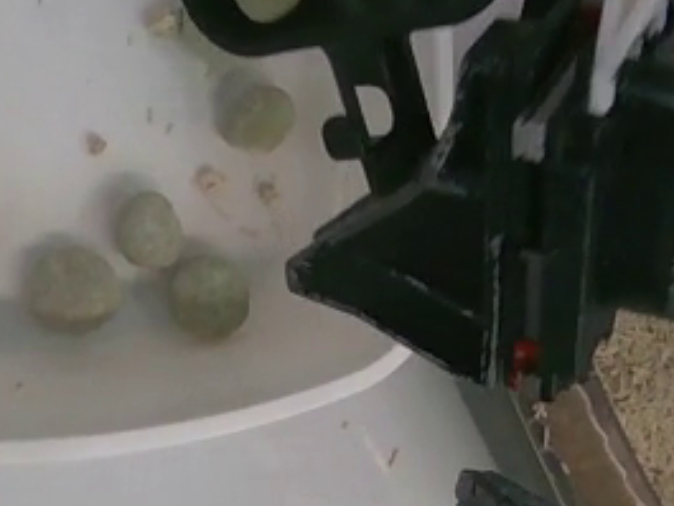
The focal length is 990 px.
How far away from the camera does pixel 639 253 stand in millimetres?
249

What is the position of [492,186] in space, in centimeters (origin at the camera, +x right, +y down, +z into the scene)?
(3.7, -1.6, 25.6)

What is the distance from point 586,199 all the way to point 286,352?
0.627 ft

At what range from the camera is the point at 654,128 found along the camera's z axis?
0.240 meters

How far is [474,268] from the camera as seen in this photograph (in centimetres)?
27.9

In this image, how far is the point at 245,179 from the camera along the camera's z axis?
1.413 feet

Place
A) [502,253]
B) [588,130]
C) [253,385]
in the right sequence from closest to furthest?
1. [588,130]
2. [502,253]
3. [253,385]

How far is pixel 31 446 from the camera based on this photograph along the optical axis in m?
0.294

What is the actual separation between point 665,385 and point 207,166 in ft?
0.928

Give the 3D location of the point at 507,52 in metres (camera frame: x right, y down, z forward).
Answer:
(0.036, -0.044, 0.234)

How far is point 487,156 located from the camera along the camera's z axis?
25.3cm

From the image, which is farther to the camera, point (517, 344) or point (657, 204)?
point (517, 344)

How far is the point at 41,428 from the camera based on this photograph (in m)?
0.319

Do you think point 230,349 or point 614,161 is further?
point 230,349

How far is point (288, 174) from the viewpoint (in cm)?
44.3

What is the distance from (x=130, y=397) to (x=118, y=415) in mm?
23

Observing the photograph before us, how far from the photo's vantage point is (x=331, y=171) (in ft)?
1.491

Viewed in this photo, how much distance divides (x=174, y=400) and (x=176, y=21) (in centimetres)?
15.3

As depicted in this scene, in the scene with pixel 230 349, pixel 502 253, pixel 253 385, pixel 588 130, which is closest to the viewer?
pixel 588 130

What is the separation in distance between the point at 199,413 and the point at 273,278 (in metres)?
0.106

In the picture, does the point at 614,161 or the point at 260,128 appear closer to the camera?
the point at 614,161

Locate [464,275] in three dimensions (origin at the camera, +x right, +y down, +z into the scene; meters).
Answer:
(0.034, 0.007, 0.282)

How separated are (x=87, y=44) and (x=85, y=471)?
6.73 inches
